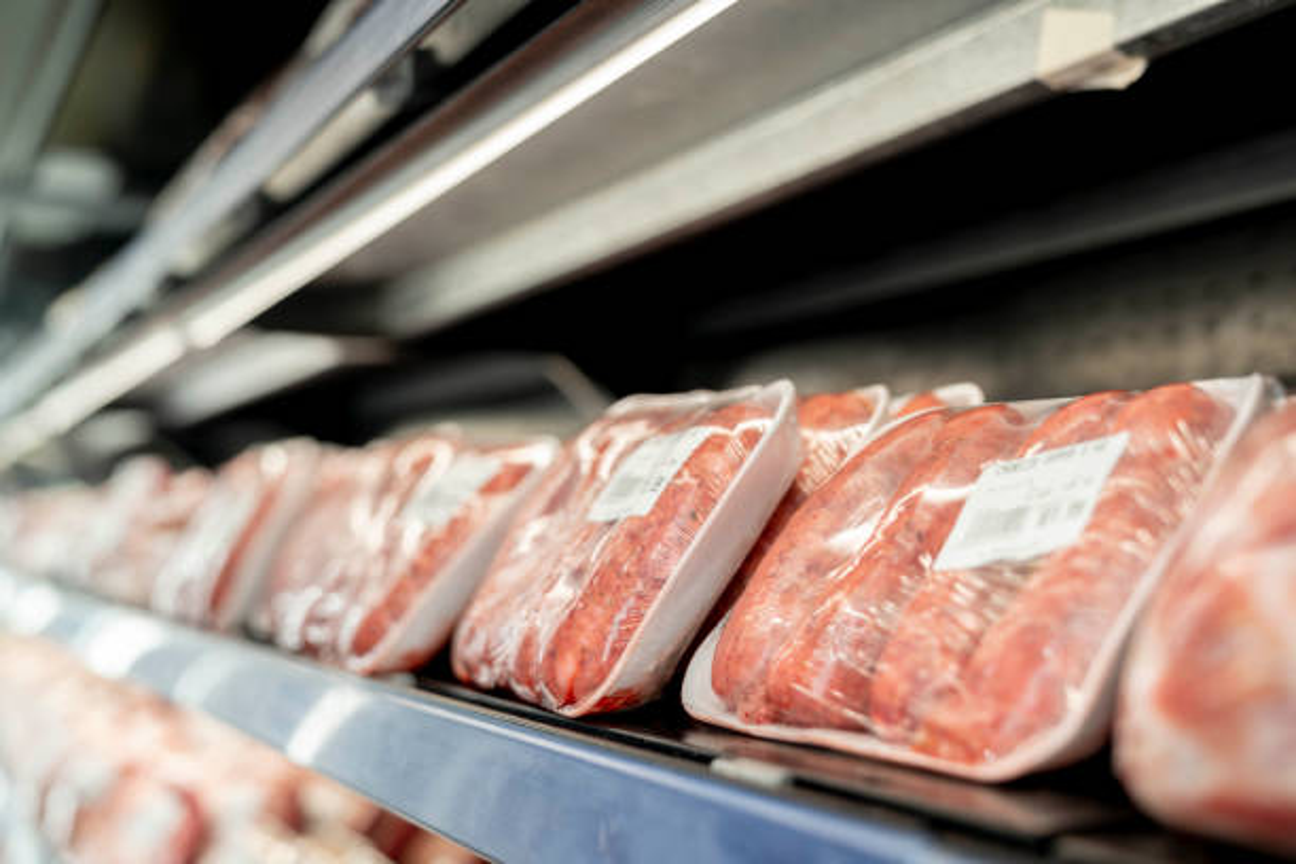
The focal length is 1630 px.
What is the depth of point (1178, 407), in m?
0.570
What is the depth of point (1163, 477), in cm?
55.4
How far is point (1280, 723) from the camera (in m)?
0.452
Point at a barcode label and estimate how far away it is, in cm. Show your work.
Pixel: (1032, 505)
Edge pixels: (937, 564), (1127, 441)
Apparent size = √((1127 − 937)² + (564 − 441)²) = 226 px
Real size ≈ 8.0 cm
Distance = focal length × real size / apparent size = 1630 × 8.0 / 226 = 57.7 cm
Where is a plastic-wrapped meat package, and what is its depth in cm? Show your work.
Pixel: (968, 581)
Edge pixels: (727, 725), (1261, 403)
Apparent size = √((1261 − 727)² + (725 − 403)²) = 624 px
Real size ≈ 22.0 cm
Distance = focal length × real size / apparent size = 1630 × 22.0 / 624 = 57.5 cm
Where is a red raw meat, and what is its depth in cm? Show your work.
Pixel: (1081, 583)
Edge pixels: (962, 757), (1208, 397)
Apparent size = √((1208 − 962)² + (757 − 397)²) = 436 px
Real size ≈ 14.5 cm
Distance = focal length × real size / apparent size = 1630 × 14.5 / 436 = 54.2 cm
